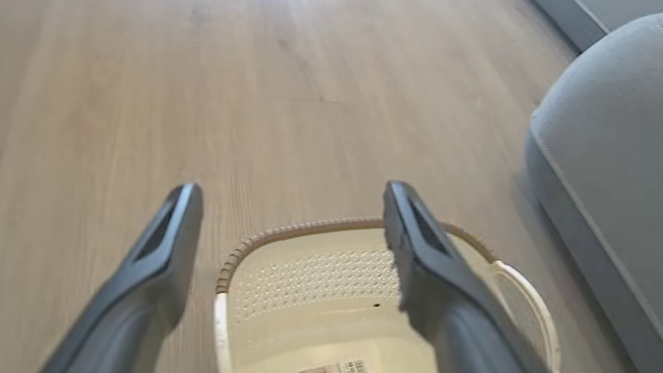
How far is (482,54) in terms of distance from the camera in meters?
1.038

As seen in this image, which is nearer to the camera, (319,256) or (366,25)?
(319,256)

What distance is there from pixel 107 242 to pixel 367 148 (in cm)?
41.3

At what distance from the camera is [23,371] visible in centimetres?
44.6

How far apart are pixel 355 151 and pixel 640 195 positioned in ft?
1.266

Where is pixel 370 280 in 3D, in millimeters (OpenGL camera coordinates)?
(43, -108, -550)

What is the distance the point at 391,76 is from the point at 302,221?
40.1 cm

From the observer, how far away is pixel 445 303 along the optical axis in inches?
3.03

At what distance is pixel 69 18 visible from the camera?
743mm

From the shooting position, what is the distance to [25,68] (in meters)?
0.656

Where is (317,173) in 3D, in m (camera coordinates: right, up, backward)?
(-0.023, 0.020, -0.697)

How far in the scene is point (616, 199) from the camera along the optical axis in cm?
58.2

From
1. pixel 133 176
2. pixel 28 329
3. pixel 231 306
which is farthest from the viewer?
pixel 133 176

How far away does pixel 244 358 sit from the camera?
50.3 cm

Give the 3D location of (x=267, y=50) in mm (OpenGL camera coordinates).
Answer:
(-123, 259, -838)

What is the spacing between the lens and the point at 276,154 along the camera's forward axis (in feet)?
2.286

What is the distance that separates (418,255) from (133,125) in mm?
657

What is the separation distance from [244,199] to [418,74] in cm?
47.8

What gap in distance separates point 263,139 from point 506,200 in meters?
0.411

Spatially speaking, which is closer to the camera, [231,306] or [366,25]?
[231,306]

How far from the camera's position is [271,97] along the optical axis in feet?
2.510

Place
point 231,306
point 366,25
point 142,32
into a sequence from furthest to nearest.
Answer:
point 366,25, point 142,32, point 231,306

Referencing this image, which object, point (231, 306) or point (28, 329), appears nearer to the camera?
point (231, 306)
